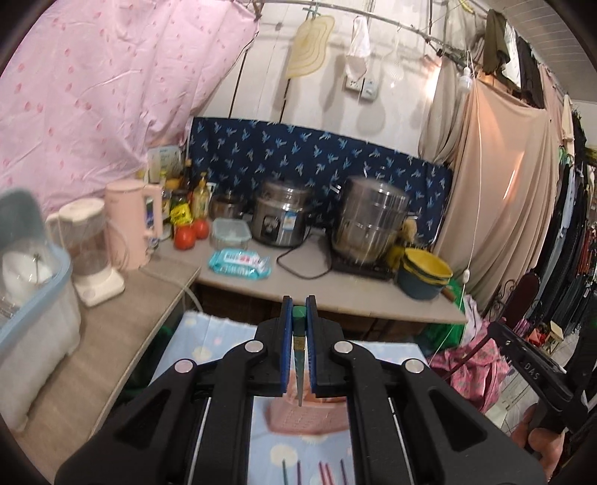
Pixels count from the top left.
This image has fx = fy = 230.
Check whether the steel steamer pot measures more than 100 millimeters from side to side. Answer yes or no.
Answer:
Yes
